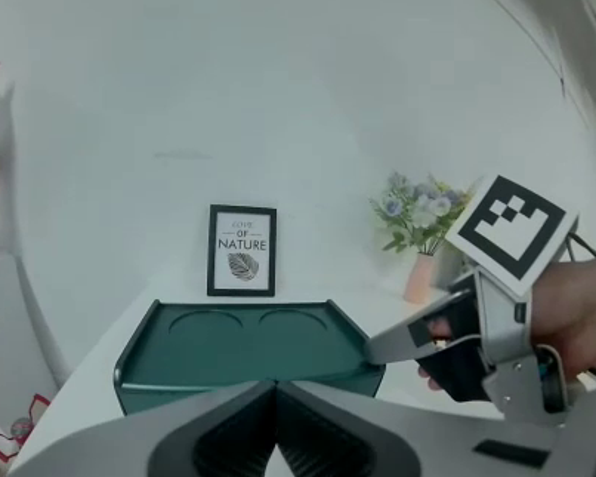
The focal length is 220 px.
- Does pixel (250, 129) appear closer to the camera than pixel (364, 297) in this picture? Answer in JSON.
- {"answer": true}
- Which has more distance from the camera: pixel (148, 137) or pixel (314, 123)? Answer in JSON.
- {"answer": "pixel (314, 123)"}
- From where this photo was taken, how far away is pixel (86, 175) (mm)? Answer in JSON.
- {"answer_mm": 380}
- Along the viewing direction, how far away is pixel (227, 135) (mm)? Answer in JSON.
- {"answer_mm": 466}
- How far away from the viewer does pixel (266, 391) sit (mm)? Answer in JSON.
- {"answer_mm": 85}
